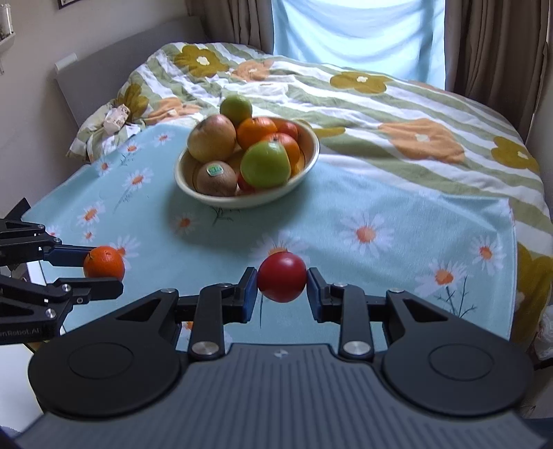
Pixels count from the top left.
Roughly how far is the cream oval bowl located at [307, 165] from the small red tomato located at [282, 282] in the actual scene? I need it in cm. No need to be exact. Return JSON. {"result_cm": 20}
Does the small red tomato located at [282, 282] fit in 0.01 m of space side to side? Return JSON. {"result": false}
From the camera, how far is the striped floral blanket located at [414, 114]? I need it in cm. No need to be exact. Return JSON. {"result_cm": 79}
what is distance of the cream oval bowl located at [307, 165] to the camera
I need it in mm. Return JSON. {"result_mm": 304}
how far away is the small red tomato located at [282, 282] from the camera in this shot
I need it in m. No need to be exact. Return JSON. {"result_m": 0.13}
